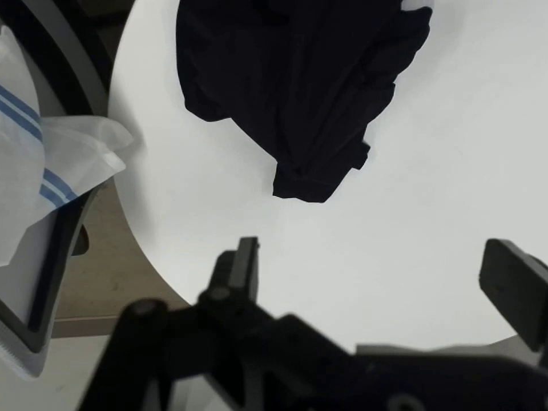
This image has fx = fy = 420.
Could you check if the light-grey chair backrest seen at [32, 250] is closer to the camera than 1100 mm? yep
Could you check if pixel [443, 242] is closer to the camera than 500 mm? nope
Could you check if pixel [44, 142] is closer to the camera than 300 mm? nope
Could you check if pixel [474, 65] is closer to the camera than 1000 mm? yep
Could you check if pixel [389, 24] is closer to the camera than 930 mm? yep
Could you check if pixel [146, 395] is closer to the camera than 50 mm? nope
